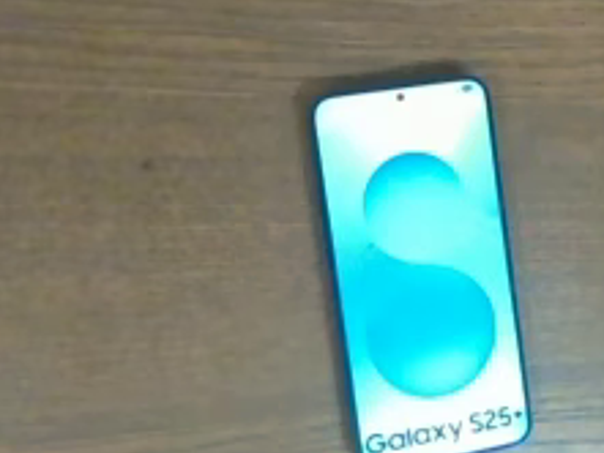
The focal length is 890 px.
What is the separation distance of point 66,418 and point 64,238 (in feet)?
0.231

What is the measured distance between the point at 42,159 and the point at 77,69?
3.7cm

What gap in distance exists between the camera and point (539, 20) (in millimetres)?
372

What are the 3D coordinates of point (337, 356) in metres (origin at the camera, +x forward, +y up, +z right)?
(0.373, -0.053, 0.016)

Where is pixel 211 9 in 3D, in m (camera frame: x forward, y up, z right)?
(0.357, 0.087, -0.035)

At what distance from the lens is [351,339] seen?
365 millimetres

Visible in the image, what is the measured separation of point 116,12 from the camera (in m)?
0.353

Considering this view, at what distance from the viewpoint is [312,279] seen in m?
0.370

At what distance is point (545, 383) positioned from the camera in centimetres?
38.5

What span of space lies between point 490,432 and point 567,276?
7.5cm

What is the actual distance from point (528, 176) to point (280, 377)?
13.5cm

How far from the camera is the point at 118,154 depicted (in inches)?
14.07

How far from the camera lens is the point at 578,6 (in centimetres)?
37.3

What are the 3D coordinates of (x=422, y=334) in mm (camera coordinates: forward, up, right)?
(367, -44, 51)

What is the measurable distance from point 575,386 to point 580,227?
0.070m

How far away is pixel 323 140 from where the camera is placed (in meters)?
0.357

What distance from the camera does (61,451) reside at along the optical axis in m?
0.364

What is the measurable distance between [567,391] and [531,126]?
11.8 cm
